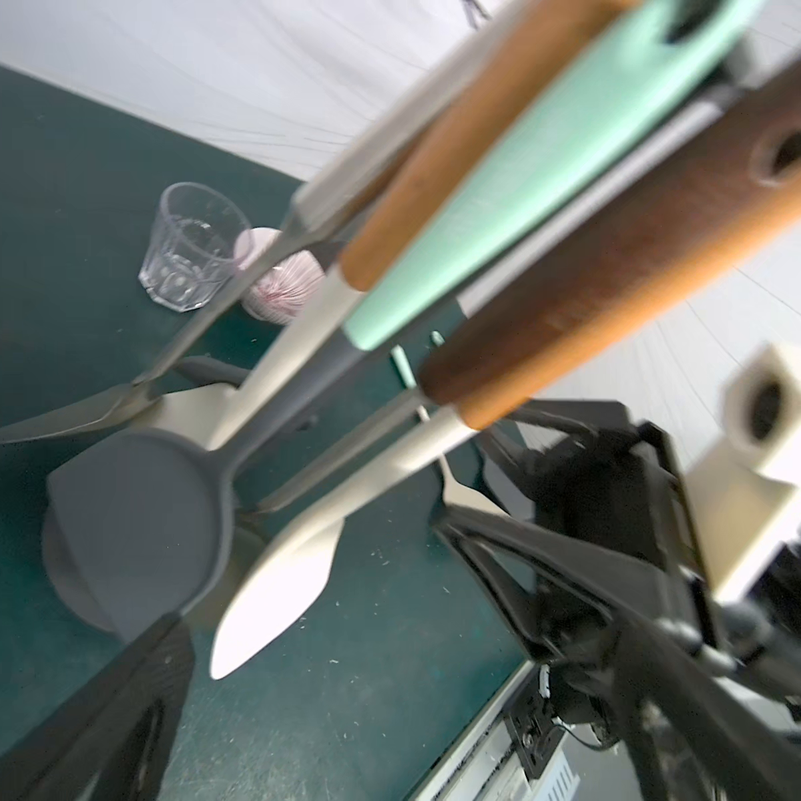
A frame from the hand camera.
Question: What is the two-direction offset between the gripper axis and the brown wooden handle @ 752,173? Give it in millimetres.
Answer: The sideways and vertical offset from the gripper's axis to the brown wooden handle @ 752,173 is 68 millimetres to the right and 83 millimetres up.

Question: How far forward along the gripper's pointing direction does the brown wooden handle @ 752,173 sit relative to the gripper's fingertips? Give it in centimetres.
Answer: Around 3.2 centimetres to go.

